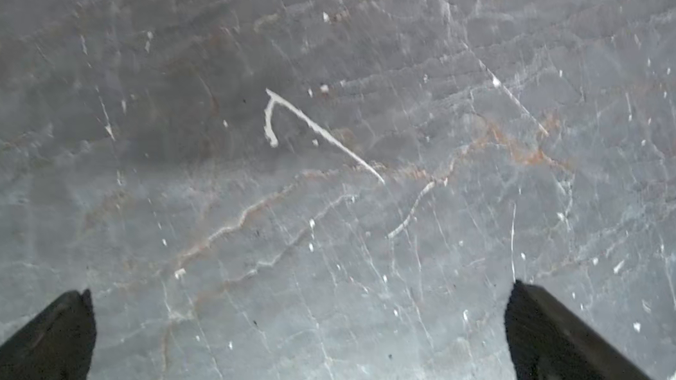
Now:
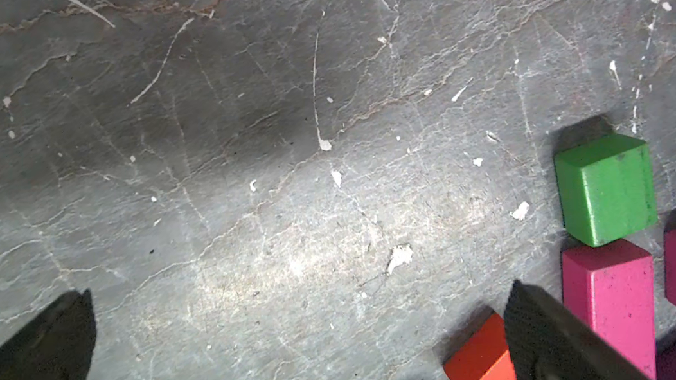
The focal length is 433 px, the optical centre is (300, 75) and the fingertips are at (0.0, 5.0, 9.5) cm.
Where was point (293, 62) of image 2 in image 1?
[498, 223]
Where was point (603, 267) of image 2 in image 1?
out of view
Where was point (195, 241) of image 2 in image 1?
[421, 353]
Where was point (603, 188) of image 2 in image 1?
out of view
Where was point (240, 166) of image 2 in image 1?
[457, 297]
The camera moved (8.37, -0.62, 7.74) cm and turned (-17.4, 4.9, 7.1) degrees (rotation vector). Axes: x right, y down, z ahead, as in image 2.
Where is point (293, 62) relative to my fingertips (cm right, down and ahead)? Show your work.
In image 1: (498, 223)
Lens distortion: small
With the camera's turn undone = (498, 223) rotated by (17.4, -4.9, -7.1) degrees = (454, 63)
Parallax in x = 454 - 293 = 161 px
Pixels from centre = 454 - 300 = 154 px
Depth = (focal length * move right - pixels from centre * move ahead) / parallax = (433 * 8.37 - 154 * 7.74) / 161 = (3624.21 - 1191.96) / 161 = 2432.25 / 161 = 15.1 cm
Right of the camera = (x - centre x) * depth / focal length = (293 - 300) * 15.1 / 433 = -0.2 cm
Down from the camera = (y - centre y) * depth / focal length = (62 - 75) * 15.1 / 433 = -0.5 cm
From the fingertips = (right, down, depth) - fingertips = (-0.2, -0.5, 15.1) - (0.0, 5.0, 9.5) = (-0.2, -5.5, 5.6) cm
If I closed now, would that point be between the fingertips? no
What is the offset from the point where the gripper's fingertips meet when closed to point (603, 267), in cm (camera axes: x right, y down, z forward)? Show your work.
In image 1: out of view, so can't triangulate
Estimated depth: about 16.3 cm
Right of the camera: about 11.4 cm
Down from the camera: about 6.8 cm
From the fingertips = (right, down, depth) - fingertips = (11.4, 6.8, 16.3) - (0.0, 5.0, 9.5) = (11.4, 1.8, 6.8) cm
If I closed now, would that point be between the fingertips? no
